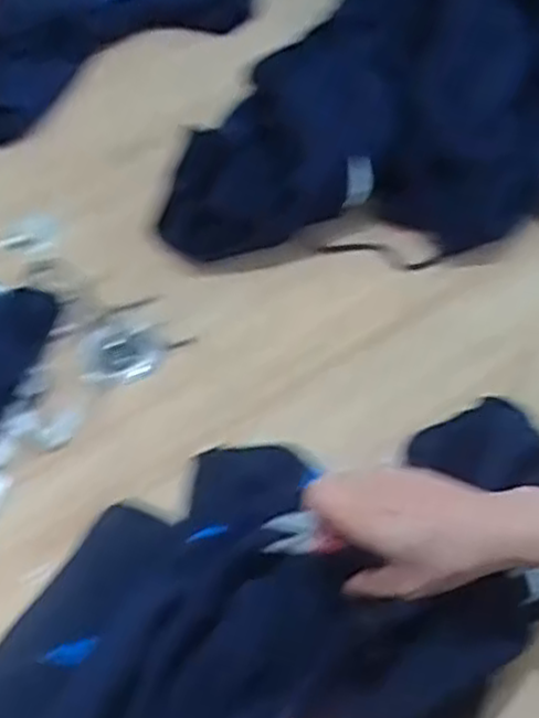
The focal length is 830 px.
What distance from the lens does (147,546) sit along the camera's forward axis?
572 mm

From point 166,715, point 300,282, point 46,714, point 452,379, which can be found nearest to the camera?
point 166,715

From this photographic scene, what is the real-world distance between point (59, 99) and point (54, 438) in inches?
18.10

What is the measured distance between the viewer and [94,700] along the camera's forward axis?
530 mm

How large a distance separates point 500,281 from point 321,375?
0.174 meters

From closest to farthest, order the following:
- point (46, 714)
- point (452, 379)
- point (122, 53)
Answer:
1. point (46, 714)
2. point (452, 379)
3. point (122, 53)

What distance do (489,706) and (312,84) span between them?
1.852ft

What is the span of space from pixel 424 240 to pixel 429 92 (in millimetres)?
131

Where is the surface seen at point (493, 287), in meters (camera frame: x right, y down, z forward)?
(0.190, -0.061, 0.697)

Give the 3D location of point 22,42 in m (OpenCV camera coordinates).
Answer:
(-0.266, -0.343, 0.919)

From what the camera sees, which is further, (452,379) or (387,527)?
(452,379)

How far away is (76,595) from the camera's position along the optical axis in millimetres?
561

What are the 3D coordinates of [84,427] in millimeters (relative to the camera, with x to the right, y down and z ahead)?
(-151, 56, 687)

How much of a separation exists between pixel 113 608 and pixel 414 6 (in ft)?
2.007

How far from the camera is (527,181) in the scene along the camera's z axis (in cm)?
74.4

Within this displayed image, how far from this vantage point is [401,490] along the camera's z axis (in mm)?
515

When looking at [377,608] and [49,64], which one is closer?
[377,608]

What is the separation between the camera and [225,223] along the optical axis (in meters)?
0.787

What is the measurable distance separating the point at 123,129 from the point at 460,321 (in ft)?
1.622

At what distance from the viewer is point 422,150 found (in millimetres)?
736

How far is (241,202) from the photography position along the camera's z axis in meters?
0.783

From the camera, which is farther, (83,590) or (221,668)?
(83,590)

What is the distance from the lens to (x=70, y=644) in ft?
1.799
